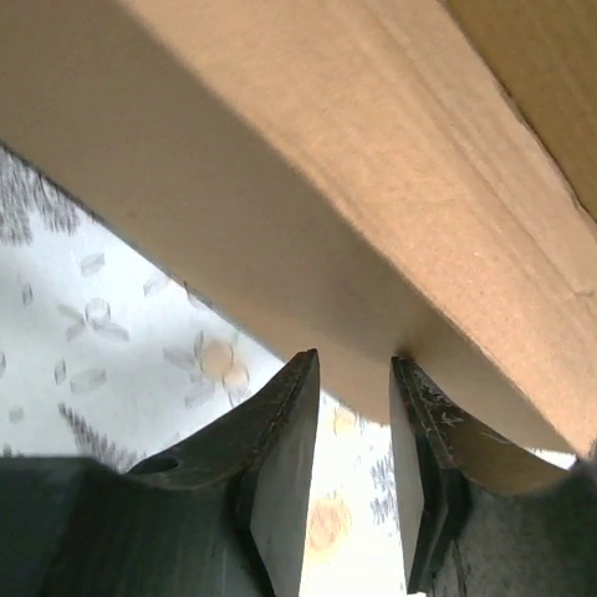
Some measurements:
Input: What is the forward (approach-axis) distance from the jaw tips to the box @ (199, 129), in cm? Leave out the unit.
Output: 1.3
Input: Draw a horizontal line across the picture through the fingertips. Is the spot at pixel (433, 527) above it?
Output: no
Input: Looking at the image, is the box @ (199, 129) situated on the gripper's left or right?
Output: left
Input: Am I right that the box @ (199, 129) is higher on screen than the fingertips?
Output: yes
